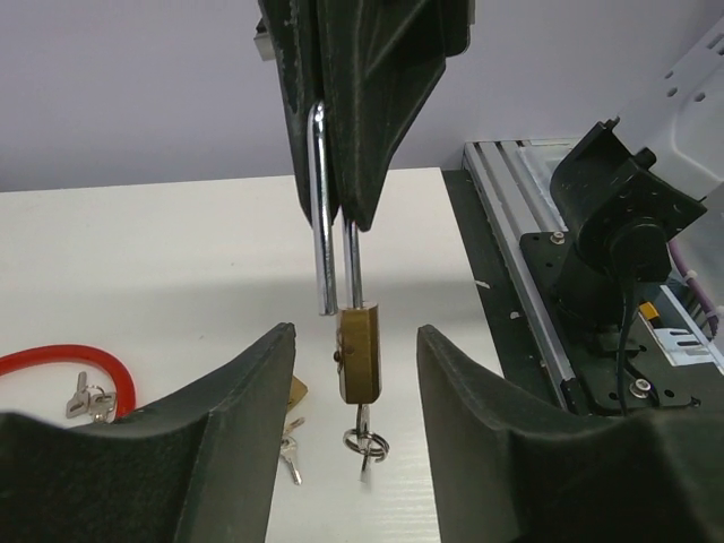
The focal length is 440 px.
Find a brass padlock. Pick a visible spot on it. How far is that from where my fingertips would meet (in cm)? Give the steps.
Where the fingertips would meet: pixel (353, 332), depth ≈ 14.9 cm
Brass padlock: pixel (358, 333), depth ≈ 11.7 cm
Ahead = object depth − fingertip depth = 11.7 − 14.9 = -3.2 cm
Right of the fingertips ≈ 0.2 cm
Down from the fingertips ≈ -0.4 cm
Straight-line distance = √(ahead² + right² + down²) = √((-3.2)² + 0.2² + (-0.4)²) = 3.2 cm
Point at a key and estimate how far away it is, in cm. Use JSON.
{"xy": [290, 455], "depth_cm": 29.9}
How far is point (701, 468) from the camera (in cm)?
3.3
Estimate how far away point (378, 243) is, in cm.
46.2
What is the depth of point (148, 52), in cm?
51.9
